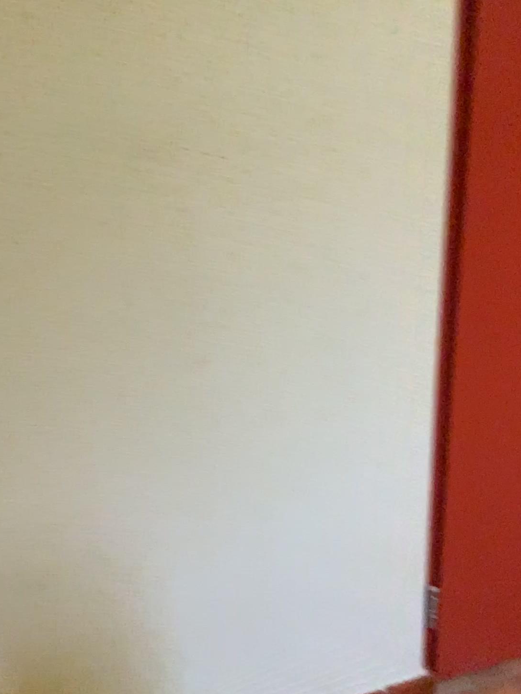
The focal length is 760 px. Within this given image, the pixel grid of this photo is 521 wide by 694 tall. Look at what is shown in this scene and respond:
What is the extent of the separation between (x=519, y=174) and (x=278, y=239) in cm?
48

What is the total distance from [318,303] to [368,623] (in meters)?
0.77

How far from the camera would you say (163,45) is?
1158 mm

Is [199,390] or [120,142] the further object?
[199,390]

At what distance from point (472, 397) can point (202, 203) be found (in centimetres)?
71

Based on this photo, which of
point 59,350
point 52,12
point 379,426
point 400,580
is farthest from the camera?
point 400,580

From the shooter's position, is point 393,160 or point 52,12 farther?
point 393,160

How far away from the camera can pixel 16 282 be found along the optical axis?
1.21 meters

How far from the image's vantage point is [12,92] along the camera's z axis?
1122 mm

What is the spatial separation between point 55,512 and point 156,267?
1.58ft

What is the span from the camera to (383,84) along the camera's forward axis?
1267 mm

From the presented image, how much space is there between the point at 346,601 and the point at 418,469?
339 mm

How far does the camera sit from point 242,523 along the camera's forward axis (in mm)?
1486

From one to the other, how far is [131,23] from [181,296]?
0.42 m

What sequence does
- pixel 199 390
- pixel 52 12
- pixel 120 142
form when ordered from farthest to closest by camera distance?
pixel 199 390 > pixel 120 142 > pixel 52 12

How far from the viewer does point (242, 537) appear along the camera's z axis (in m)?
1.50

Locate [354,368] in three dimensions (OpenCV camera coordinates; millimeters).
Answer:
(177, 41, 1441)

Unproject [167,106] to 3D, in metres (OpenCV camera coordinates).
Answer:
(-0.14, -0.37, 1.19)

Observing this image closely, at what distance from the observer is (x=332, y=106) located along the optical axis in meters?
1.26

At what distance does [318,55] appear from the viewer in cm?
122

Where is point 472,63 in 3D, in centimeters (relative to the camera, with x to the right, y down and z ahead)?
(37, -49, 134)

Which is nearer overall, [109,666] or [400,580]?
[109,666]

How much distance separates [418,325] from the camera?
144 cm
